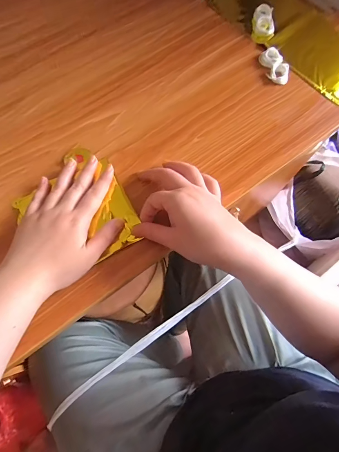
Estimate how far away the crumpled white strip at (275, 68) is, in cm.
41.8
